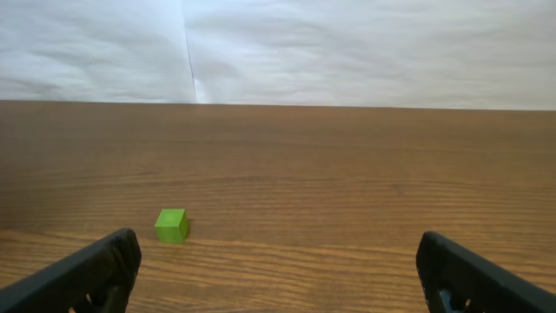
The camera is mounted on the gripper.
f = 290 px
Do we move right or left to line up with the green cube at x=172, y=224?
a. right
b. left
b

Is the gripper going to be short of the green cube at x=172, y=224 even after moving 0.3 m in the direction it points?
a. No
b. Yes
a

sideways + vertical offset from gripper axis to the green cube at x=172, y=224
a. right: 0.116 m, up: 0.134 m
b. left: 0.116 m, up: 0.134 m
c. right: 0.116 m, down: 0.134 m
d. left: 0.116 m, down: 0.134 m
d

